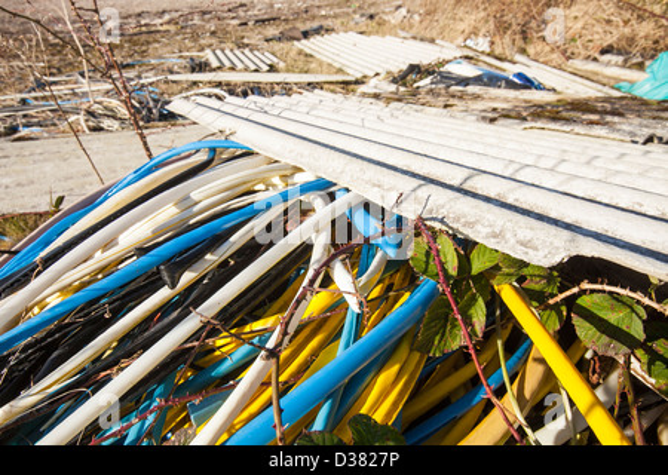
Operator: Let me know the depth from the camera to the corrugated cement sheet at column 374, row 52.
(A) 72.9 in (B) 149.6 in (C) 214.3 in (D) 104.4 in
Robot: (B)
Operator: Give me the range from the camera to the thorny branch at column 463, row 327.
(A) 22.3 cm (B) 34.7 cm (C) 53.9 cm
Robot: (C)
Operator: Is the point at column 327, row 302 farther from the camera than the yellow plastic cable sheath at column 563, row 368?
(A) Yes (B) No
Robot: (A)
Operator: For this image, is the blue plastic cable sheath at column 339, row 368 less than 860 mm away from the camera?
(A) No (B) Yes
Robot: (B)
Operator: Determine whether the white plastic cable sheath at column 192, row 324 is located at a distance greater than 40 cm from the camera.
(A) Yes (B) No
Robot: (A)
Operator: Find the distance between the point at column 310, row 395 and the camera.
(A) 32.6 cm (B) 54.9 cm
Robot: (B)
